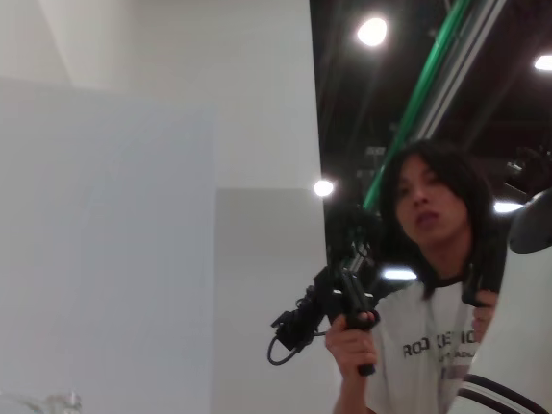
Between the spot at [44, 61] and the spot at [279, 76], the one that comes first in depth is the spot at [44, 61].
In this image, the depth of the spot at [231, 196] is roughly 6.8 feet.
The distance between the lens and the spot at [515, 4] is 11.7 feet.
